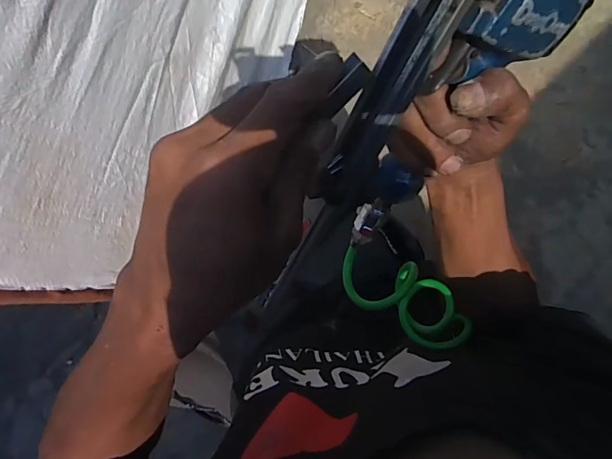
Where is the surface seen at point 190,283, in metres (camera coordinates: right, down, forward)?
(-0.051, 0.025, 0.195)

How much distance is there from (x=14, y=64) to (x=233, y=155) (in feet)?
1.068

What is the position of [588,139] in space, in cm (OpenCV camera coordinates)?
(57.3, -18.2, 81.8)

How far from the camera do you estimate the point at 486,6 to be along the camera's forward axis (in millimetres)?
190

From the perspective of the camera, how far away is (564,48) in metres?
0.844

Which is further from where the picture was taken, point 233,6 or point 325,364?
point 233,6

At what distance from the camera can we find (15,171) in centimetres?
41.9

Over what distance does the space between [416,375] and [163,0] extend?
1.703ft

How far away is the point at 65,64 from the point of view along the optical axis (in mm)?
440

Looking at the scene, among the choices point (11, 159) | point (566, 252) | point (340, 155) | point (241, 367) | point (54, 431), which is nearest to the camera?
point (340, 155)

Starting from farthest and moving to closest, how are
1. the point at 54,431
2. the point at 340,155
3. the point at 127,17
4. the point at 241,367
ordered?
the point at 241,367
the point at 127,17
the point at 54,431
the point at 340,155

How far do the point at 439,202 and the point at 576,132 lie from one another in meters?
0.650

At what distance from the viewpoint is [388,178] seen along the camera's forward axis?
1.004 ft

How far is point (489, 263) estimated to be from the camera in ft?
1.246

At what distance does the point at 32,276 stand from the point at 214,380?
295mm

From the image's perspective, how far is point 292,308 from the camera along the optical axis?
0.611 metres

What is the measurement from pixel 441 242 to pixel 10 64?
408 mm

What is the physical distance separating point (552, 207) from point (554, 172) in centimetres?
7.2

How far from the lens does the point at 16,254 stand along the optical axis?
1.457 feet

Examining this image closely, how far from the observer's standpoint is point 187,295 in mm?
200

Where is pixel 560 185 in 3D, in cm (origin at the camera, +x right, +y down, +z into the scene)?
(51.8, -8.9, 82.4)

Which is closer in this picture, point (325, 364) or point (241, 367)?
point (325, 364)

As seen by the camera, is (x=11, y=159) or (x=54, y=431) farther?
(x=11, y=159)
